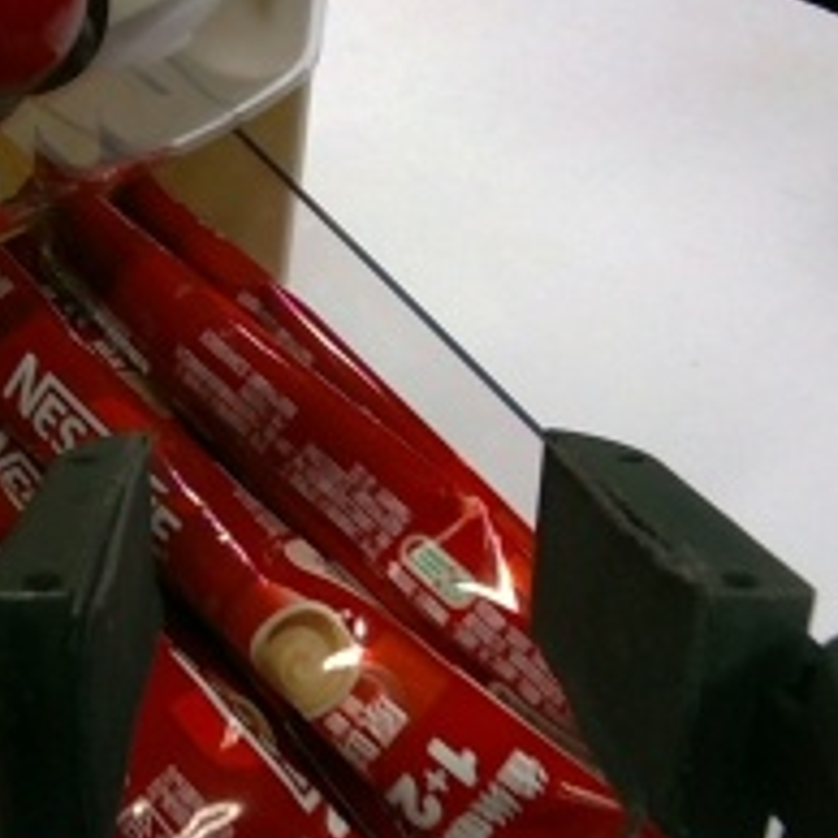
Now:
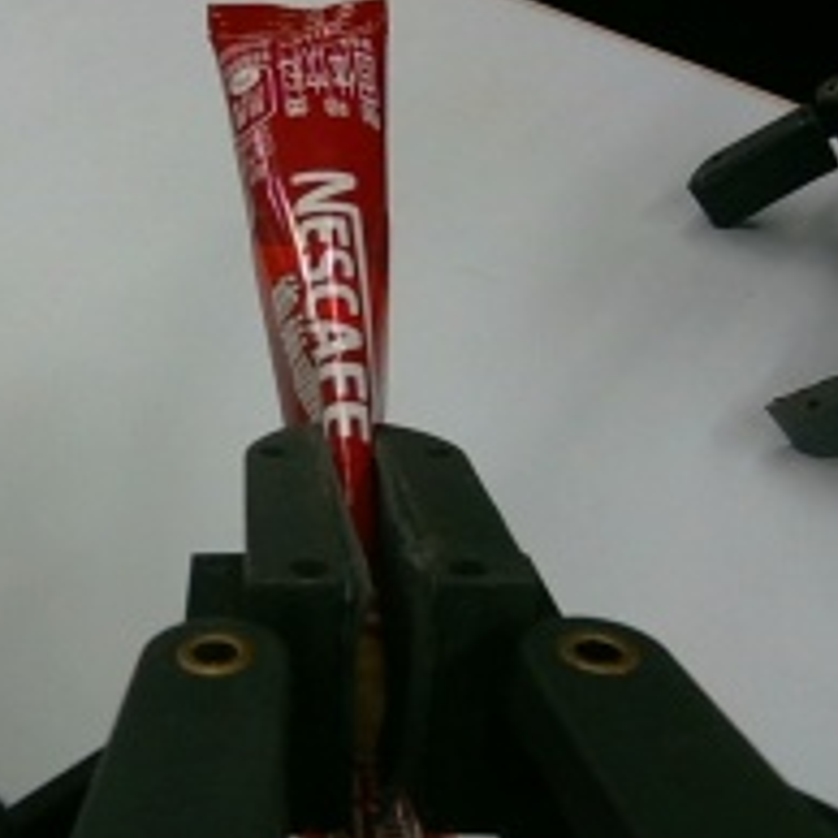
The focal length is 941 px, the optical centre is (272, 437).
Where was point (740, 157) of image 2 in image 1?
out of view
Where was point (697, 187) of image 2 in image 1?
out of view
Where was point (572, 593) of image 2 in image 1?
out of view
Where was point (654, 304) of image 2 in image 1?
out of view
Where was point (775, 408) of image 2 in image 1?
out of view
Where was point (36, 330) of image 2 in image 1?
[395, 173]
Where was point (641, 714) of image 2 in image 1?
on the gripper
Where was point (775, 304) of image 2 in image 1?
out of view
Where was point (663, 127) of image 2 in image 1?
out of view
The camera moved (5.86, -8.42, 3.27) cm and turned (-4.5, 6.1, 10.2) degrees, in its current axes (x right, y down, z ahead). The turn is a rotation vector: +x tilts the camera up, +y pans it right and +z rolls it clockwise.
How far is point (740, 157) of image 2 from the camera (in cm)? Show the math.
Match in image 1: out of view, so can't triangulate
Depth by eye ≈ 29.2 cm
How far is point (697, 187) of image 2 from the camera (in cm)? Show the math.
Match in image 1: out of view, so can't triangulate
Depth by eye ≈ 30.0 cm
